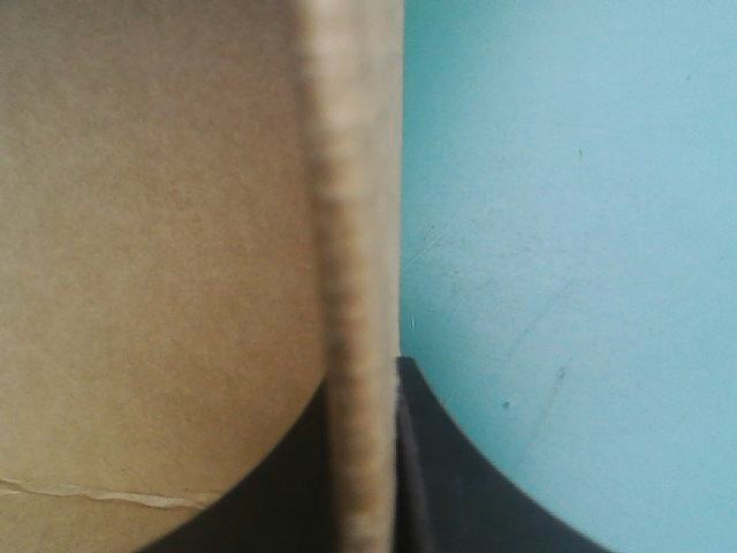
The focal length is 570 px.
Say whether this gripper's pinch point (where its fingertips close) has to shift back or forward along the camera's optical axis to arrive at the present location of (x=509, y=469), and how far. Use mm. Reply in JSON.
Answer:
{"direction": "forward", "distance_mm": 216}

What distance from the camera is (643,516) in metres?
0.315

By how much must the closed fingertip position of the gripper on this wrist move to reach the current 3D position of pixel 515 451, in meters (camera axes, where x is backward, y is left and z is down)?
(-0.218, -0.087, 0.088)

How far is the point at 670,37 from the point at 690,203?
12.4 cm

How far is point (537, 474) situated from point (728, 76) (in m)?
0.290

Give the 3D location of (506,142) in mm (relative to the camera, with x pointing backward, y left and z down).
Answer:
(-400, -97, -75)

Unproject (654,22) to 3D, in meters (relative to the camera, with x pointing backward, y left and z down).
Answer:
(-0.407, -0.203, -0.161)

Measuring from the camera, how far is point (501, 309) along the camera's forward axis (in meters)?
0.366

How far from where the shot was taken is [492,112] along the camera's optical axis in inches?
16.08

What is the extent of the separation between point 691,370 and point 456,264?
149 millimetres

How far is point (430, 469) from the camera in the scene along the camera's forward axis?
7.8 cm

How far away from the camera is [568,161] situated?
0.389 metres

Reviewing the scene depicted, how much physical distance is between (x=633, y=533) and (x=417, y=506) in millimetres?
305

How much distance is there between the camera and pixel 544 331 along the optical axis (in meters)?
0.358

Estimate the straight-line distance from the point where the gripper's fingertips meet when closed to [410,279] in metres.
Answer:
0.261

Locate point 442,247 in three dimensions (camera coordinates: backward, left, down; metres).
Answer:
(-0.385, -0.051, -0.002)

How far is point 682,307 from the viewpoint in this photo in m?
0.347

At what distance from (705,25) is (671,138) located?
0.298ft

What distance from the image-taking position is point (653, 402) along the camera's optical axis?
1.092ft

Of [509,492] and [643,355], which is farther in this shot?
[643,355]

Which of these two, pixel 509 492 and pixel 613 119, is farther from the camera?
pixel 613 119

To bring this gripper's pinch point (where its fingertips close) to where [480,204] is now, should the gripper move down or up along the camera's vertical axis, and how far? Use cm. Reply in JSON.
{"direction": "up", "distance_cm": 6.3}

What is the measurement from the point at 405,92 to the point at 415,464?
37.4cm

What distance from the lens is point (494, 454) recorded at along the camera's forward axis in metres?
0.342
